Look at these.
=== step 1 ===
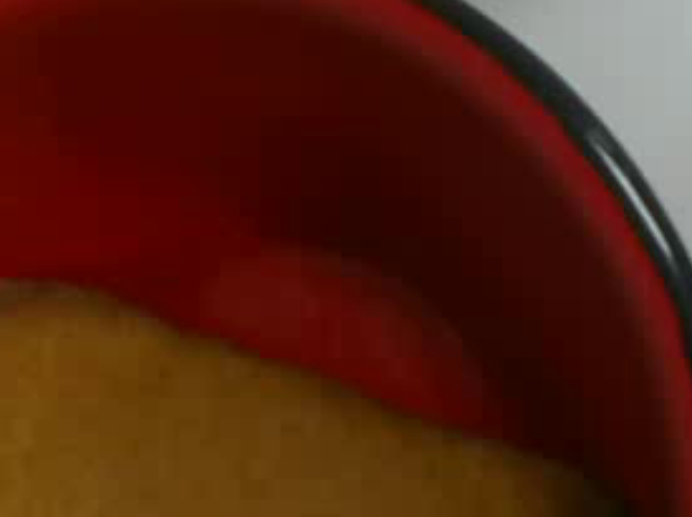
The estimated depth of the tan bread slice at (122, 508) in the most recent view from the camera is 0.211 metres.
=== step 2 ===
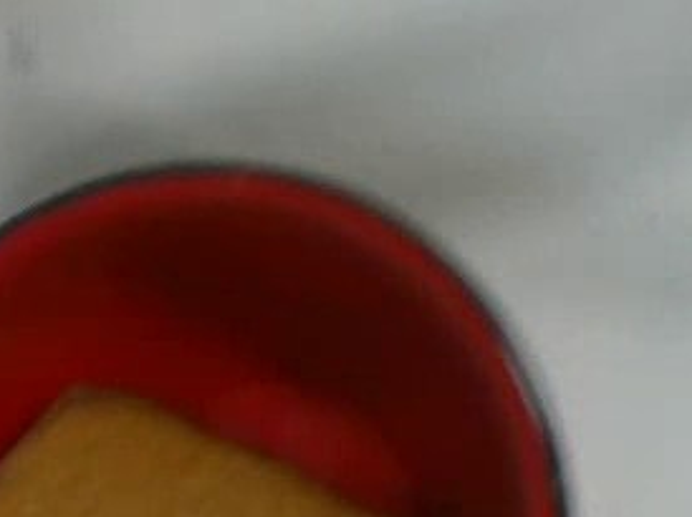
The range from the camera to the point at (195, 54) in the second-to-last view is 0.208 metres.
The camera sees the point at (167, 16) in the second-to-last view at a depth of 0.201 metres.
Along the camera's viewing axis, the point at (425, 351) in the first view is 0.243 metres out.
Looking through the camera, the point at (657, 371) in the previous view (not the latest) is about 0.178 metres away.
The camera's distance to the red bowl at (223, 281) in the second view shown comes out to 0.333 metres.
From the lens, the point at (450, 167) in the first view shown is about 0.206 metres away.
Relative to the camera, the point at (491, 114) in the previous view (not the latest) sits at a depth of 0.186 metres.
